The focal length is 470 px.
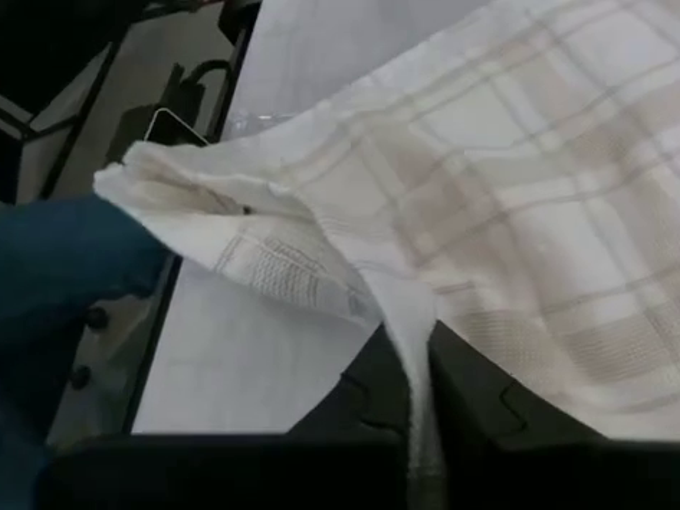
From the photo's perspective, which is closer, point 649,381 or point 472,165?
point 649,381

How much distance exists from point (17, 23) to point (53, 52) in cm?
15.1

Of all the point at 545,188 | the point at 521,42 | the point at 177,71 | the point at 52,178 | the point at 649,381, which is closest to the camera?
the point at 649,381

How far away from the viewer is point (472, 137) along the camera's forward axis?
21.3 centimetres

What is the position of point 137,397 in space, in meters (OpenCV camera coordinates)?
(-0.100, 0.071, 0.237)

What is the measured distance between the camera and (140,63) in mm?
1980

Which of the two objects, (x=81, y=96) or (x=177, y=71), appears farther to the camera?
(x=81, y=96)

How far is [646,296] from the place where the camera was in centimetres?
15.7

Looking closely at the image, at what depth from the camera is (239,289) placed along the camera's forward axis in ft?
0.781

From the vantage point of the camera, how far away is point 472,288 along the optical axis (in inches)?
7.06

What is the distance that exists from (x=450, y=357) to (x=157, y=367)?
19.7 cm

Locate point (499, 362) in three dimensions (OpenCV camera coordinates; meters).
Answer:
(0.058, 0.039, 0.163)

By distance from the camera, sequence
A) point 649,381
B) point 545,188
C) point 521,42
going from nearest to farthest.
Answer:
point 649,381, point 545,188, point 521,42

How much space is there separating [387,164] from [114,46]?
2343 millimetres

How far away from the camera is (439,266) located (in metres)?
0.192

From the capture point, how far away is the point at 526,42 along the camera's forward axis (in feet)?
0.730

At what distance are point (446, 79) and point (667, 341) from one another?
0.156 m

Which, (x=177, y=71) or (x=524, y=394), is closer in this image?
(x=524, y=394)

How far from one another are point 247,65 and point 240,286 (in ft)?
0.515

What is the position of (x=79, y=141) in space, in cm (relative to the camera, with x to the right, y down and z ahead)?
(-104.6, -45.8, 194.3)

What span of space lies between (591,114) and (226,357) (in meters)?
0.198

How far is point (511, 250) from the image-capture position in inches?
7.10

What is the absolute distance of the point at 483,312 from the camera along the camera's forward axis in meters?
0.172
